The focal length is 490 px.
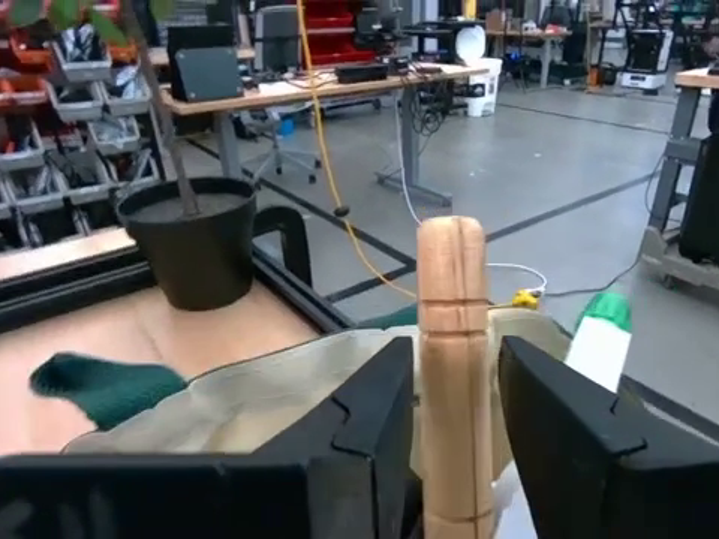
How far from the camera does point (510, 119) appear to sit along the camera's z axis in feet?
16.101

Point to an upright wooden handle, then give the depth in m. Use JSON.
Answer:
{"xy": [450, 360], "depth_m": 0.106}

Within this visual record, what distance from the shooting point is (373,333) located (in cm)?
18.1

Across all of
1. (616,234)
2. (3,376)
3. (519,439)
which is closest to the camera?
(519,439)

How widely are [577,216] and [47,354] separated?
2.754 metres

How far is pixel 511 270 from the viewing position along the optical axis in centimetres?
217.6

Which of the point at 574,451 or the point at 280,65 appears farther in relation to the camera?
the point at 280,65

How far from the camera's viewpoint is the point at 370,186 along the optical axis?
327.4 centimetres

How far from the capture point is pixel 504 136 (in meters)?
4.264

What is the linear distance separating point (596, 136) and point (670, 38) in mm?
2278

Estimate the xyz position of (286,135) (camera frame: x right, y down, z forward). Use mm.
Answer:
(-607, -1142, 4189)

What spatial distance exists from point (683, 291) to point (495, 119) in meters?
3.421

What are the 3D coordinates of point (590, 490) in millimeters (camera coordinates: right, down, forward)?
(30, 29, 60)

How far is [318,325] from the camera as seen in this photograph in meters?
0.428

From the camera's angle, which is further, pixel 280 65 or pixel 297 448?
pixel 280 65

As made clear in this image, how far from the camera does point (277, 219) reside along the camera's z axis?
56.7 centimetres

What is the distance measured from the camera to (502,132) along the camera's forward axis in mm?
4424

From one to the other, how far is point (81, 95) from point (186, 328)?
1.780 metres
